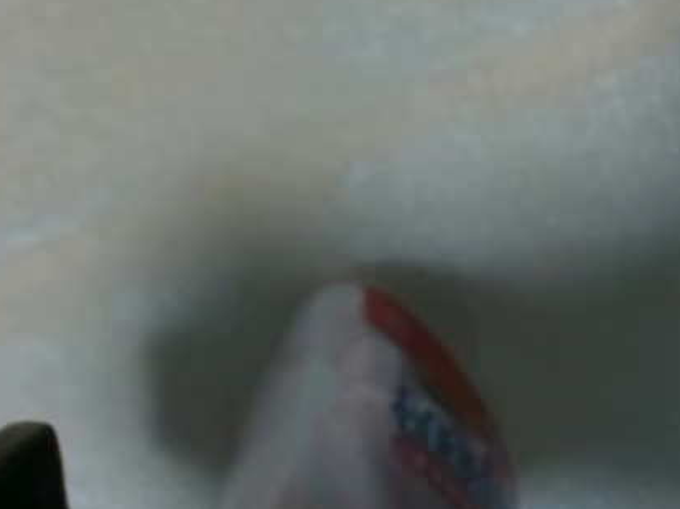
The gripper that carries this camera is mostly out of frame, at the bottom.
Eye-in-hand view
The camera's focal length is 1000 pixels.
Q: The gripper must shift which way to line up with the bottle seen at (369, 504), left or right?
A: left
